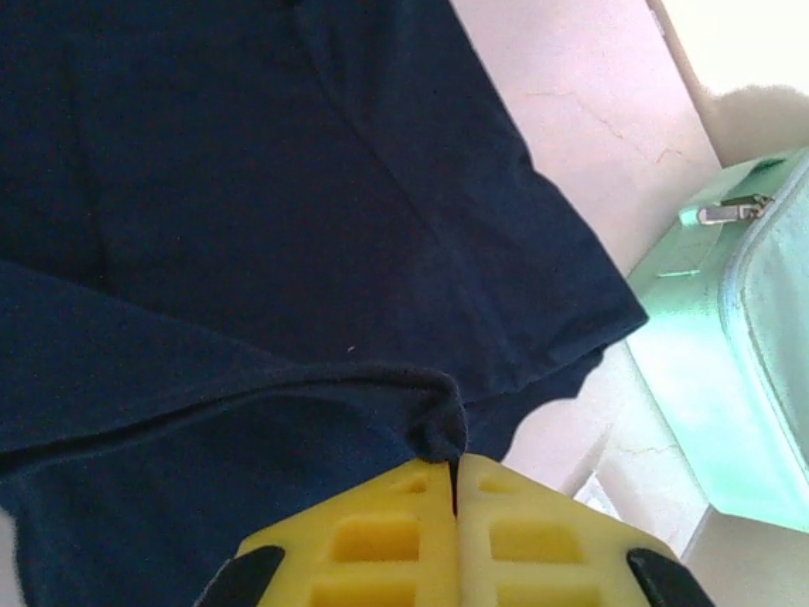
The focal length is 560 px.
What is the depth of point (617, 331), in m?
0.34
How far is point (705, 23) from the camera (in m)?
0.47
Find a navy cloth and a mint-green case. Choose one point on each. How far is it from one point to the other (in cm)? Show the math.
Navy cloth: pixel (275, 208), depth ~ 26.4 cm
Mint-green case: pixel (768, 350), depth ~ 34.1 cm
Gap across the image ~ 29.0 cm
Depth gap = 34.1 - 26.4 = 7.7 cm
Distance = sqrt(gap across the image**2 + depth gap**2) = sqrt(29.0**2 + 7.7**2) = 30.0 cm
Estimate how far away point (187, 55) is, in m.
0.24
